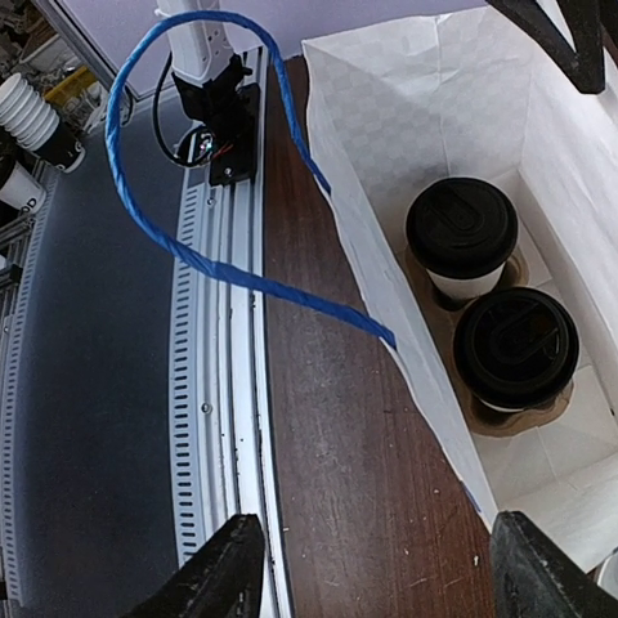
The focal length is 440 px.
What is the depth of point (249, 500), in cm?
40.4
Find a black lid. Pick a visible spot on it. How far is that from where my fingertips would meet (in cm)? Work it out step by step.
Where the fingertips would meet: pixel (376, 539), depth: about 9.2 cm
Black lid: pixel (461, 224), depth: about 32.3 cm
Ahead = object depth - fingertip depth = 32.3 - 9.2 = 23.1 cm
Right of the fingertips: about 6.8 cm
Down from the fingertips: about -11.6 cm
Straight-line distance = sqrt(ahead^2 + right^2 + down^2) = sqrt(23.1^2 + 6.8^2 + (-11.6)^2) = 26.7 cm
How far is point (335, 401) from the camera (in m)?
0.424
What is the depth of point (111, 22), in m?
0.547
